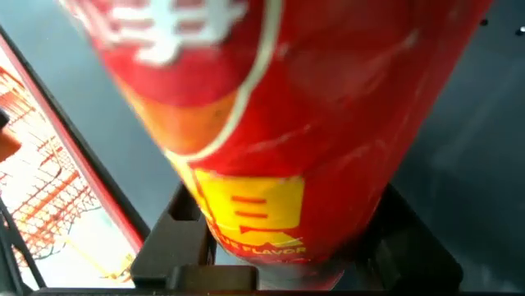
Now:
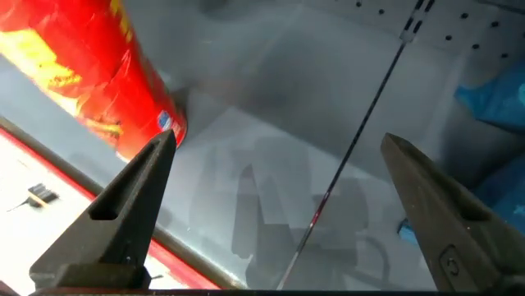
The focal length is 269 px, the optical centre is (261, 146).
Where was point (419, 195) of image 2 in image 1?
on the gripper
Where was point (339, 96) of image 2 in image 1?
out of view
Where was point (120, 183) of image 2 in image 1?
on the gripper
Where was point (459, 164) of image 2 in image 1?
out of view
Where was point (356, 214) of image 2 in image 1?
out of view
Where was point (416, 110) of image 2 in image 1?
out of view
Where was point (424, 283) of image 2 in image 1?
out of view
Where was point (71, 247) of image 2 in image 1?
on the gripper
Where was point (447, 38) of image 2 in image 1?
out of view
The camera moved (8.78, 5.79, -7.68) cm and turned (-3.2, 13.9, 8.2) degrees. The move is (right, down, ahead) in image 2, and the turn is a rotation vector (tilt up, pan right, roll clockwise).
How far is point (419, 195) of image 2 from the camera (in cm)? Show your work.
In image 1: it moves with the camera, so can't triangulate
Depth by eye: about 9.2 cm
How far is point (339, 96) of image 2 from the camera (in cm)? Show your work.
In image 1: out of view, so can't triangulate
Depth by eye: about 27.6 cm
